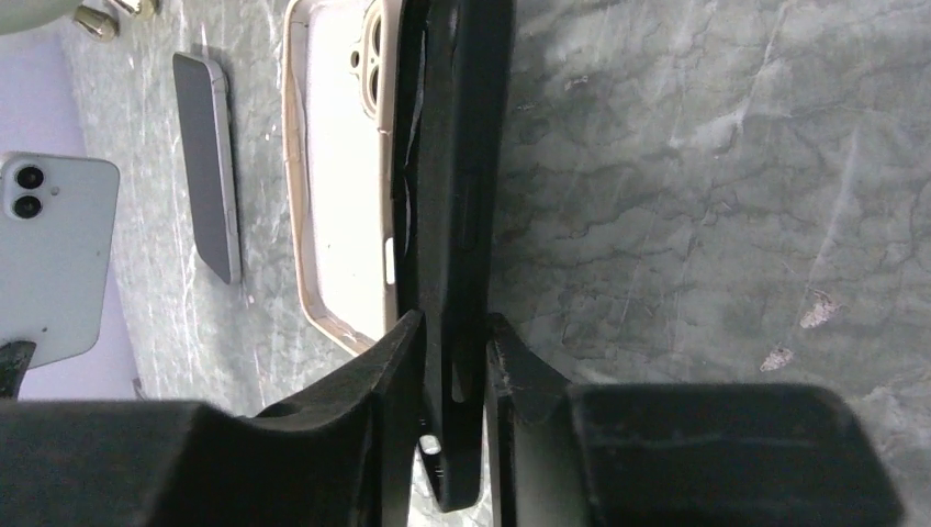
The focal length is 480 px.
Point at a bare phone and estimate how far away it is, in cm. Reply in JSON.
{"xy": [199, 76], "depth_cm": 28.0}
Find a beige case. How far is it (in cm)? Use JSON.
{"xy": [337, 30], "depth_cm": 19.0}
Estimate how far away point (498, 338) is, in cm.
11.4
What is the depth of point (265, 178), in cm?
27.2
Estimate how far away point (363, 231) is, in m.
0.205
